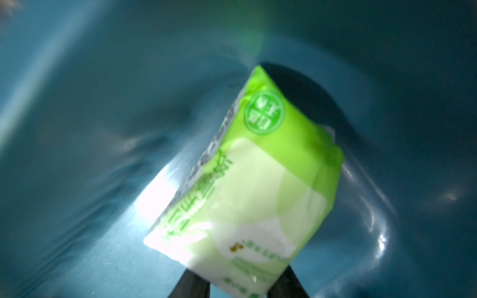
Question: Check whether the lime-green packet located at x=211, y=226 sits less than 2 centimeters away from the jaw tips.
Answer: No.

